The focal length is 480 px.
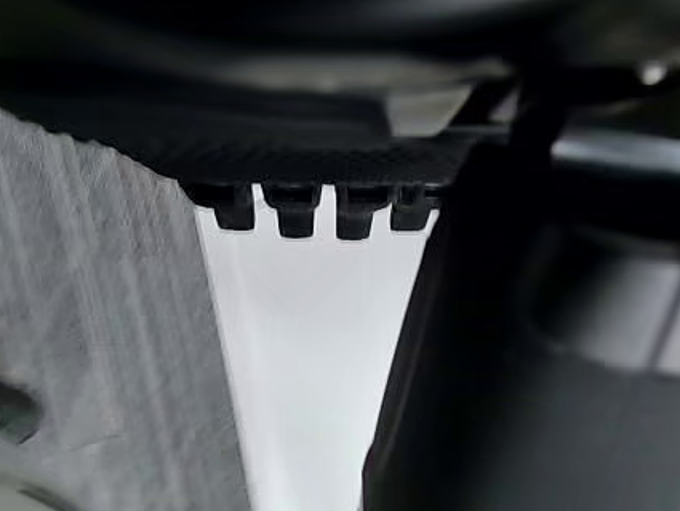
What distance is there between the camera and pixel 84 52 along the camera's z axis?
1.94 inches

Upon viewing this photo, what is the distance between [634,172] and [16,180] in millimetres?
642

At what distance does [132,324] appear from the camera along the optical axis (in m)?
0.591

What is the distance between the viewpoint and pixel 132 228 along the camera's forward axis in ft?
2.014

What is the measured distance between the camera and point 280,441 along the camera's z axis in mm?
554

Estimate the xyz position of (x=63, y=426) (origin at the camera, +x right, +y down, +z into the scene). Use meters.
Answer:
(-0.323, 0.199, 0.524)

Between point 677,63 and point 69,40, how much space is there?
60 mm

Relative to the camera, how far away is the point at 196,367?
2.071ft

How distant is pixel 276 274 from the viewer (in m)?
0.517

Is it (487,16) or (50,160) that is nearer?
(487,16)

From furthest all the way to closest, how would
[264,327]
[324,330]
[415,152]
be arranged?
[264,327]
[324,330]
[415,152]

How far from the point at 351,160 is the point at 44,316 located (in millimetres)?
583

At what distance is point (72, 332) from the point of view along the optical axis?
550 millimetres

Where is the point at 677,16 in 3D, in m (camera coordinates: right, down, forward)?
(0.030, -0.021, 0.047)

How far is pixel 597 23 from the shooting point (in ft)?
0.153

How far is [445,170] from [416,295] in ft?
0.073

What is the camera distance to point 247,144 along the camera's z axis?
0.214 ft

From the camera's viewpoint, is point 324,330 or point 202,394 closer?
point 324,330

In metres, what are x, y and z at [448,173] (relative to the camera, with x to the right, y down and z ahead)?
(0.016, -0.012, 0.076)

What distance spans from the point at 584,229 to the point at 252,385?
596 mm

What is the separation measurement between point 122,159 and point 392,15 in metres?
0.653

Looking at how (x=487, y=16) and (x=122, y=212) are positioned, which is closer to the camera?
(x=487, y=16)

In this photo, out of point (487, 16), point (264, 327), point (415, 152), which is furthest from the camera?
point (264, 327)
